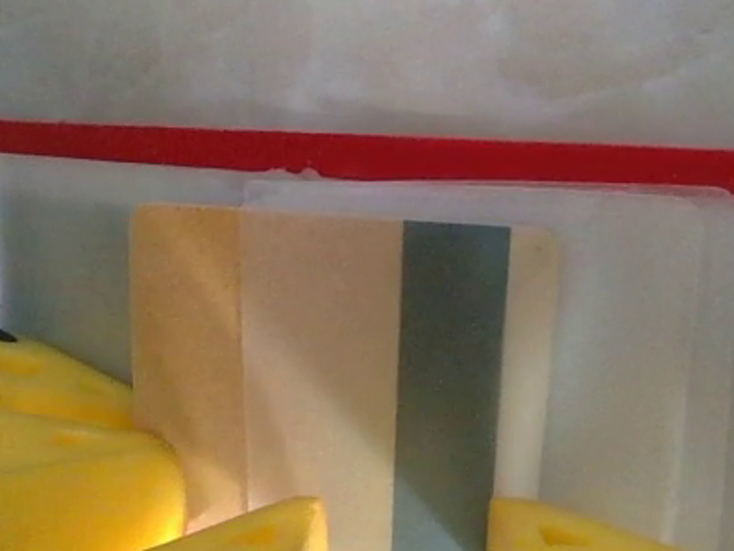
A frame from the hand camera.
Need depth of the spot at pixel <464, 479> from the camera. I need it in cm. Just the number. 8.9
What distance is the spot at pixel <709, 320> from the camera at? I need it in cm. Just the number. 7.6
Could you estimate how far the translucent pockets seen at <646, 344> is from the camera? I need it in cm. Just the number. 7.9
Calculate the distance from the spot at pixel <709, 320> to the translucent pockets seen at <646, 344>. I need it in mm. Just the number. 7
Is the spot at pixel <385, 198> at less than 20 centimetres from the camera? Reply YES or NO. YES.
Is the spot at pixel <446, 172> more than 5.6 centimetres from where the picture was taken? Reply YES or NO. YES.
